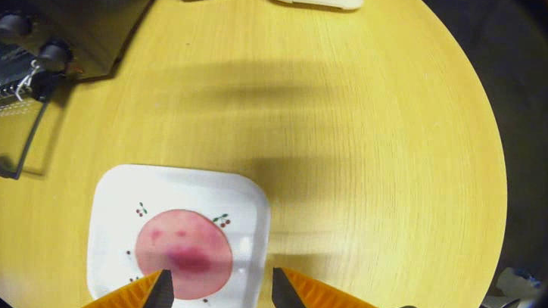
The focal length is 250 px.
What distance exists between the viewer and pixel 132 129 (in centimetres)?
21.3

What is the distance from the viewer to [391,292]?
0.528 ft

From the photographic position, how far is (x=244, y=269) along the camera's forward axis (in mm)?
172

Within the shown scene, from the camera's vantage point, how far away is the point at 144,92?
0.225 metres

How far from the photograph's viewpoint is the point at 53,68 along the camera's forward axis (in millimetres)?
153

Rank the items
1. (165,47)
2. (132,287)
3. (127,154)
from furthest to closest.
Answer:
(165,47) > (127,154) > (132,287)

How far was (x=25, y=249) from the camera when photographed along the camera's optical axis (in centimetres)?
17.4

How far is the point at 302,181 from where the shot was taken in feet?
0.629

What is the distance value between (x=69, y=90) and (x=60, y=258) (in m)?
0.248

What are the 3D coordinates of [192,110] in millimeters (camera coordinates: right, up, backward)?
(-72, 46, -214)

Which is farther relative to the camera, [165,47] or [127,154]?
[165,47]

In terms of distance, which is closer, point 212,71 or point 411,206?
point 411,206

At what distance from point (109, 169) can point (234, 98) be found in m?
0.144

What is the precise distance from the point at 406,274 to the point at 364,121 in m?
0.153

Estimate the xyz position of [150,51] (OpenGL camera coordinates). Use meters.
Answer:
(-0.136, 0.142, -0.242)

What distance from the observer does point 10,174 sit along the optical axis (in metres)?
0.154

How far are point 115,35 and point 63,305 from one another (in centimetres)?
37.5
